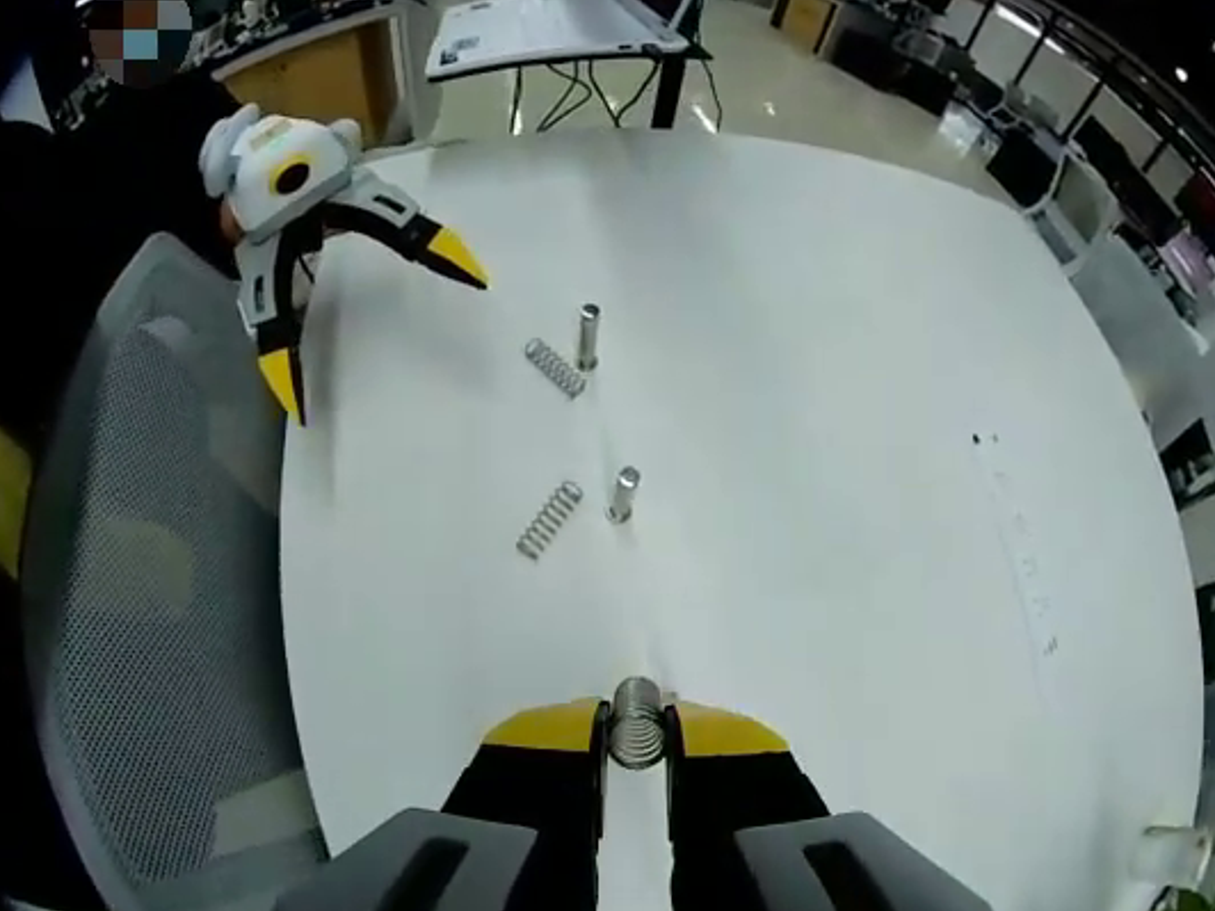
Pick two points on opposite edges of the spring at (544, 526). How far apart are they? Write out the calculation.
Actual size ≈ 5.3 cm
Edge pixels: (525, 553), (575, 485)
Size in the image = √((575 − 525)² + (553 − 485)²) = 84 px
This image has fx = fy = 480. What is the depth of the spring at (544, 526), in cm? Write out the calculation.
Distance = focal length × actual size ÷ size in the image = 480 × 5.3 ÷ 84 = 30.3 cm
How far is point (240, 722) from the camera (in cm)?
21.1
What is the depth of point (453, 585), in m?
0.275
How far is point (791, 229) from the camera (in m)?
0.438
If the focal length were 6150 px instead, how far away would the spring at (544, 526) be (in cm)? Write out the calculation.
Distance = focal length × actual size ÷ size in the image = 6150 × 5.3 ÷ 84 = 388.0 cm
